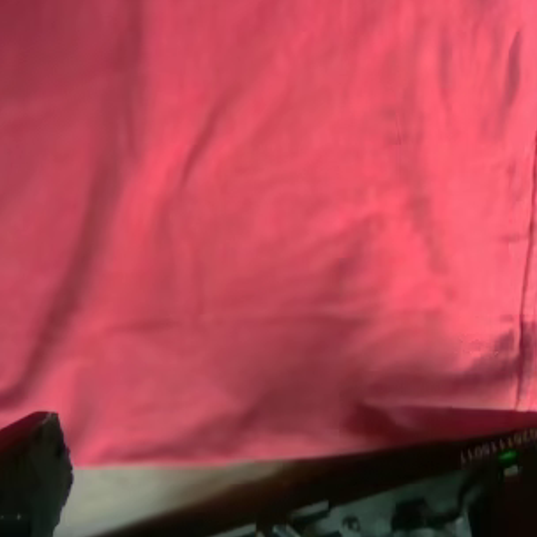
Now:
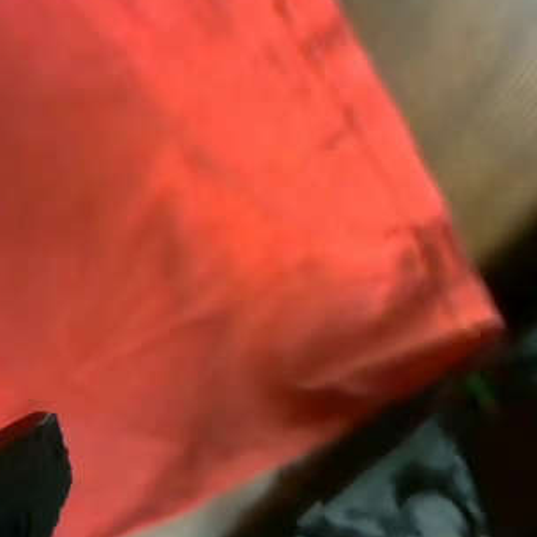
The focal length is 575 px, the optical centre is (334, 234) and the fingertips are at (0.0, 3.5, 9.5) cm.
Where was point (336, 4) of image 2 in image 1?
out of view
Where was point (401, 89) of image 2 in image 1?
out of view
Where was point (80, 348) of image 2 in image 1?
[226, 297]
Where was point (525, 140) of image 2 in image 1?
out of view
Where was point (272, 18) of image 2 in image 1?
[529, 145]
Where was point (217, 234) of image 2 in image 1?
[390, 262]
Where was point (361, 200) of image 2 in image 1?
[503, 286]
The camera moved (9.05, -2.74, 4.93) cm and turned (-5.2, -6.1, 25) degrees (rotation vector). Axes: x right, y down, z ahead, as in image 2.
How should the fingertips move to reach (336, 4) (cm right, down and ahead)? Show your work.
In image 1: out of view, so can't triangulate
Depth by eye: about 16.3 cm
Right of the camera = (x - centre x) * depth / focal length = (336 - 334) * 16.3 / 575 = 0.1 cm
Down from the camera = (y - centre y) * depth / focal length = (4 - 234) * 16.3 / 575 = -6.5 cm
From the fingertips = (right, down, depth) - fingertips = (0.1, -6.5, 16.3) - (0.0, 3.5, 9.5) = (0.1, -10.0, 6.8) cm
Between the fingers? no
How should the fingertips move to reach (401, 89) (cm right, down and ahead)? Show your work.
In image 1: out of view, so can't triangulate
Depth by eye: about 17.9 cm
Right of the camera = (x - centre x) * depth / focal length = (401 - 334) * 17.9 / 575 = 2.1 cm
Down from the camera = (y - centre y) * depth / focal length = (89 - 234) * 17.9 / 575 = -4.5 cm
From the fingertips = (right, down, depth) - fingertips = (2.1, -4.5, 17.9) - (0.0, 3.5, 9.5) = (2.1, -8.0, 8.4) cm
Between the fingers? no
